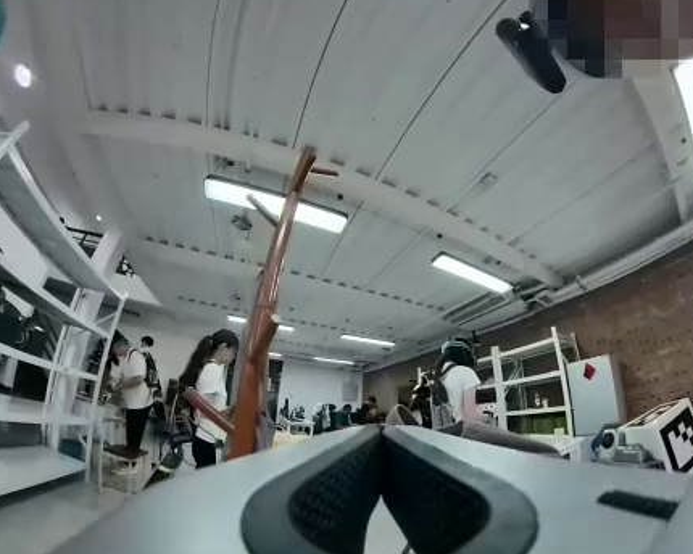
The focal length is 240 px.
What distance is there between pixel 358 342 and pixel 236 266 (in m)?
2.92

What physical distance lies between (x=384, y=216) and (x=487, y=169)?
107.6 cm

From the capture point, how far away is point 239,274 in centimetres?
342.5

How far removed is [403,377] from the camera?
15.921 ft

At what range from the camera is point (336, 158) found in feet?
6.37

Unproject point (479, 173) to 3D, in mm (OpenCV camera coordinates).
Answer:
(1098, -923, 1835)

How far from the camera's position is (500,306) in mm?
3401

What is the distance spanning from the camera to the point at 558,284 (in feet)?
9.13

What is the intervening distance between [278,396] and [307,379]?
30.09 inches

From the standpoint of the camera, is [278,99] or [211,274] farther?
[211,274]

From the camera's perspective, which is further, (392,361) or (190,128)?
(392,361)

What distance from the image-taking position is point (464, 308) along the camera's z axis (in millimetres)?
3862

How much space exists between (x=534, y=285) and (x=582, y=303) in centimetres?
76.5

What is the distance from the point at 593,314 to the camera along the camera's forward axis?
2276 millimetres

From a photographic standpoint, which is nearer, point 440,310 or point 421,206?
point 421,206

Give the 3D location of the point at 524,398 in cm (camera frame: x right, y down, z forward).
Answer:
(258.0, 173.7, 267.5)

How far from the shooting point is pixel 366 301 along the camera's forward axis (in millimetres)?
4114
